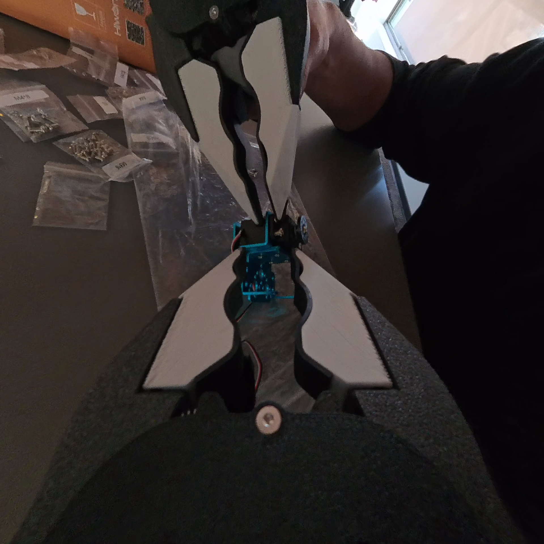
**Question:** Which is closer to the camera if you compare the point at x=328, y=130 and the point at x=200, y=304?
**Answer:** The point at x=200, y=304.

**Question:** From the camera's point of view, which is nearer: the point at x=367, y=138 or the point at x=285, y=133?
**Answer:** The point at x=285, y=133.

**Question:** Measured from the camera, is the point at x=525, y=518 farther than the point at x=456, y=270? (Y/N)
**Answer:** N.

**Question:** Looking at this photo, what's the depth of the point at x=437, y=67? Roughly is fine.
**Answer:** 11 in.

